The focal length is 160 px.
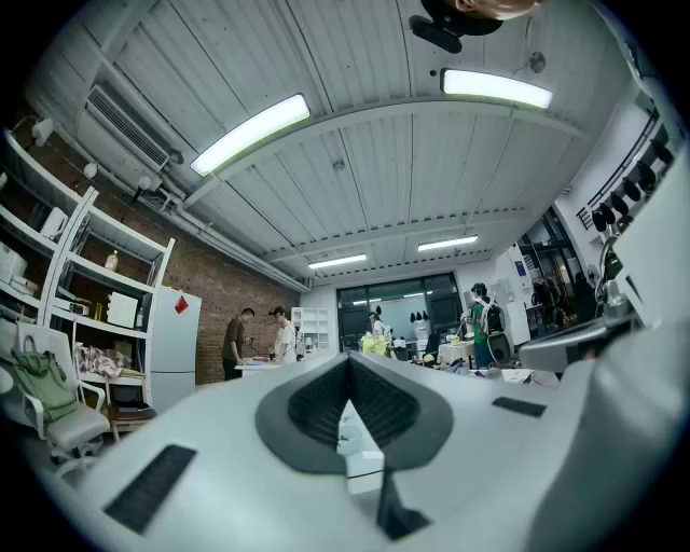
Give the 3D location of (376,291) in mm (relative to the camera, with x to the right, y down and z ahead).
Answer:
(880, 480, 4592)

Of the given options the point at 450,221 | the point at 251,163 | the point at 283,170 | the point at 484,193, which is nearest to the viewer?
the point at 251,163

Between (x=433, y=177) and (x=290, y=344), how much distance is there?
123.87 inches

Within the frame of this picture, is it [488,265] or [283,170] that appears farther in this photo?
[488,265]

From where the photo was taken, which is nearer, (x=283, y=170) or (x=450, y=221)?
(x=283, y=170)

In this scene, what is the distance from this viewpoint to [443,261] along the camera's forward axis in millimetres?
4151

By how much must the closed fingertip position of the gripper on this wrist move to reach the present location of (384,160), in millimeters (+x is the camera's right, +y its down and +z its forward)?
(435, -1384, 1522)

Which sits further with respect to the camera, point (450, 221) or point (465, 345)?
point (450, 221)

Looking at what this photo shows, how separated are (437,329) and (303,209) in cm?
425.8

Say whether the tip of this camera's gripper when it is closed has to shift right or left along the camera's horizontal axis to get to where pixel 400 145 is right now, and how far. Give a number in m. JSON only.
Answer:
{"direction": "right", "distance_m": 0.584}

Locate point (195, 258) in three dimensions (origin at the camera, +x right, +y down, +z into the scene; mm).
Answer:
(-2311, -257, 1976)

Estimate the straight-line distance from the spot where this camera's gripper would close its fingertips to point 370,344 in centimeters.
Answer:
76.0

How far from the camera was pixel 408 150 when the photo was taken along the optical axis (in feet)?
4.92

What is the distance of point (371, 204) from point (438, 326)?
3.62 meters

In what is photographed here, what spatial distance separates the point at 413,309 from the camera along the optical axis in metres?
4.22

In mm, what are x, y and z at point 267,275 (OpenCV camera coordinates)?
(-1781, 13, 3507)

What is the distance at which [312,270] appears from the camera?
4329 millimetres

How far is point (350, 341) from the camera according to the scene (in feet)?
14.33

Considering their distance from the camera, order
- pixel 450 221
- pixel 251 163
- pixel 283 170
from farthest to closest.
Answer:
1. pixel 450 221
2. pixel 283 170
3. pixel 251 163

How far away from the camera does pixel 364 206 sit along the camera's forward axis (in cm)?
234.7

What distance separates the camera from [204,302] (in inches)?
80.12

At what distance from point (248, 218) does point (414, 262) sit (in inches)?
160.73

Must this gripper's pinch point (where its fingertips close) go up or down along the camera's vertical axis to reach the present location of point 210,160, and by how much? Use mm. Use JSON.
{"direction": "up", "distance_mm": 1076}

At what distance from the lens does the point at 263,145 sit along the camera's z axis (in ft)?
3.96

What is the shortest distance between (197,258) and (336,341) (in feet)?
11.97

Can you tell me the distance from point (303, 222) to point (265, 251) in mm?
1323

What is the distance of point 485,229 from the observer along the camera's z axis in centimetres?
286.7
